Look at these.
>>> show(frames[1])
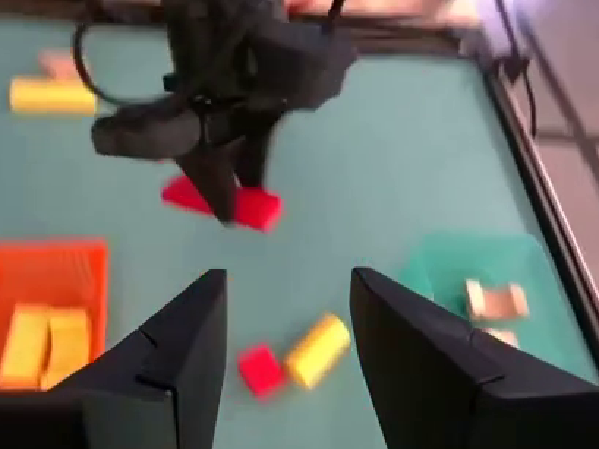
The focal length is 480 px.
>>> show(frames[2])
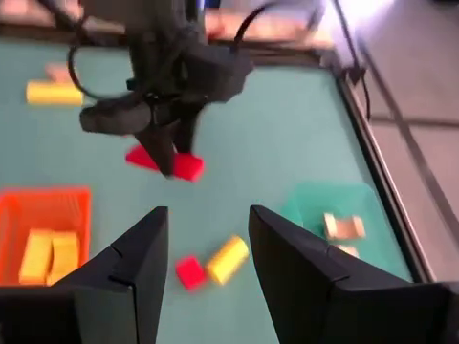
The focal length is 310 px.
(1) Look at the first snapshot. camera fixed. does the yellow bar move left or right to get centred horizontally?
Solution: right
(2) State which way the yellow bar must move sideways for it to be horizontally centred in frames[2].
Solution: right
